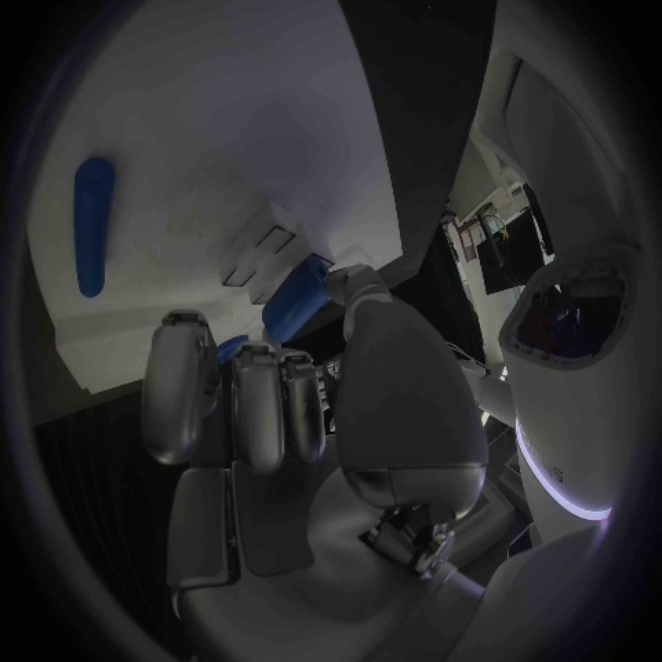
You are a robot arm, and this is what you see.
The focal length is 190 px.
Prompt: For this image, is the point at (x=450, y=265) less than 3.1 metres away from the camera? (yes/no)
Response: yes

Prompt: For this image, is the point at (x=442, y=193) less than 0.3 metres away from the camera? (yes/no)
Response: yes

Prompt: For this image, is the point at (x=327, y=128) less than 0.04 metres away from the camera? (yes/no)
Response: no

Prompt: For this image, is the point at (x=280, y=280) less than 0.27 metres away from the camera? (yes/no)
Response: yes

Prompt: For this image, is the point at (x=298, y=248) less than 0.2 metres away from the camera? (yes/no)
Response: yes

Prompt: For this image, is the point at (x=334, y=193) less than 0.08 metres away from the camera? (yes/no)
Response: no

